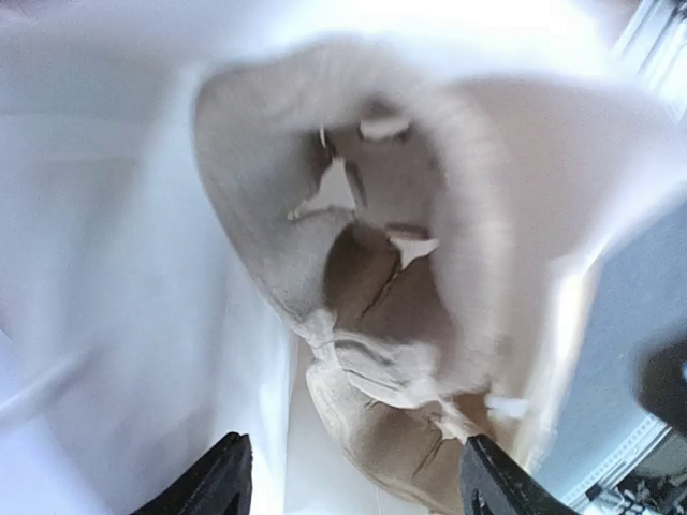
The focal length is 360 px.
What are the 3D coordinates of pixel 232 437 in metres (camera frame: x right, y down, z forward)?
(-0.033, 0.046, 0.088)

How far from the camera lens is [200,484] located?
0.064 meters

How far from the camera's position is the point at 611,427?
0.412 meters

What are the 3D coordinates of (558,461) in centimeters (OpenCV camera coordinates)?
(30.6, 28.7, 42.3)

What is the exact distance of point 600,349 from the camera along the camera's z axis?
0.364m

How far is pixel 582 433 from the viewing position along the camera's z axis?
40.9 centimetres

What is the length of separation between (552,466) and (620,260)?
0.317 meters

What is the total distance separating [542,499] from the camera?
0.185ft

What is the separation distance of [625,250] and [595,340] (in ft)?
0.370

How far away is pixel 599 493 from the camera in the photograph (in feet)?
1.466

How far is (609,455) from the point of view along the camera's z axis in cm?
43.4

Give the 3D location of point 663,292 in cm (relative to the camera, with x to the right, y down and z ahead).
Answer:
(40.3, 3.1, 34.7)

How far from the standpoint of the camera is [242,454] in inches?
3.62

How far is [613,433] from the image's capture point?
41.7 cm
